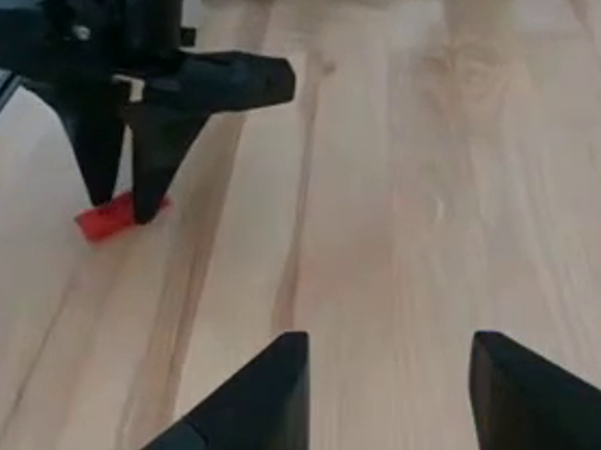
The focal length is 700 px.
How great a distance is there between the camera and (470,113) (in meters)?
0.432

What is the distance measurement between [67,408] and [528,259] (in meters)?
0.223

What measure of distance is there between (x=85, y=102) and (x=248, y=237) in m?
0.112

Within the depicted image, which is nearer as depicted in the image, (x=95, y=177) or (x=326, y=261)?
(x=326, y=261)

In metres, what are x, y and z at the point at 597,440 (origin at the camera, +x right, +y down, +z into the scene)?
(0.030, 0.021, 0.068)

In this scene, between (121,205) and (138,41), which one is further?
(121,205)

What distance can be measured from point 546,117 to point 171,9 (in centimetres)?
23.1

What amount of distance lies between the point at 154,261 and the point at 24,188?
120 mm

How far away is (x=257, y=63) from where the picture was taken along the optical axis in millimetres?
329

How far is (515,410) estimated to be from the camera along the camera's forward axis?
85 millimetres

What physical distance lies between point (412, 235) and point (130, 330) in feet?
0.484

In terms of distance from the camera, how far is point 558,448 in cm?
7.3

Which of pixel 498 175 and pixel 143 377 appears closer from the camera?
pixel 143 377

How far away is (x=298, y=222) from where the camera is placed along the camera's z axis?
1.233ft

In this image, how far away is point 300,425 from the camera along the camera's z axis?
0.088m

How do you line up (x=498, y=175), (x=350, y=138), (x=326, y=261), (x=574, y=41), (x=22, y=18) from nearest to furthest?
1. (x=22, y=18)
2. (x=326, y=261)
3. (x=498, y=175)
4. (x=350, y=138)
5. (x=574, y=41)

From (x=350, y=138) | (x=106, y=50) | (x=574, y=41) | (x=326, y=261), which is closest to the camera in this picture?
(x=106, y=50)

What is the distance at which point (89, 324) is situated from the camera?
339 mm

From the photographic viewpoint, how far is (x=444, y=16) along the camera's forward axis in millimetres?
534

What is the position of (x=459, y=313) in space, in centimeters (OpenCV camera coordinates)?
(7.3, 4.0, 31.6)

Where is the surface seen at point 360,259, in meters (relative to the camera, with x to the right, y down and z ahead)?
(0.030, 0.017, 0.349)

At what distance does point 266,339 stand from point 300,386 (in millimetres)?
234

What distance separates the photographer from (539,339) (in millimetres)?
298
